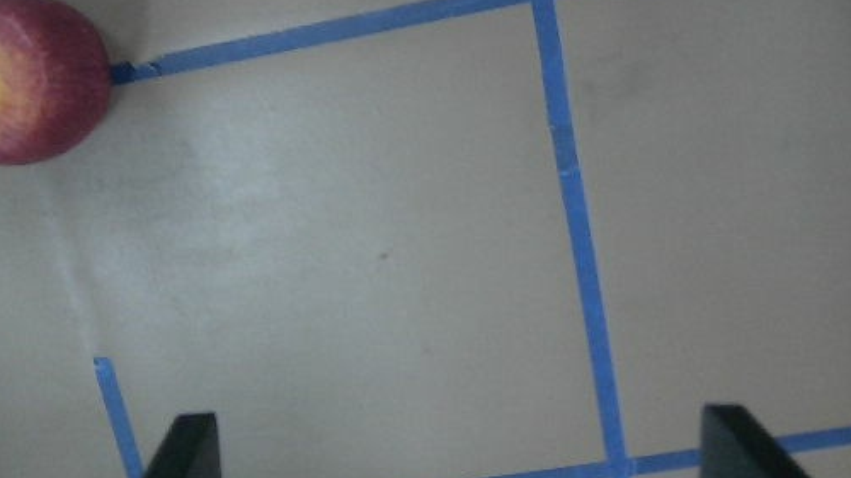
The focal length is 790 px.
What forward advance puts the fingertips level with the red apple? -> around 159 millimetres
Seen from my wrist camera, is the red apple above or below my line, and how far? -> up 68 millimetres
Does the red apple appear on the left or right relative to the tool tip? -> left
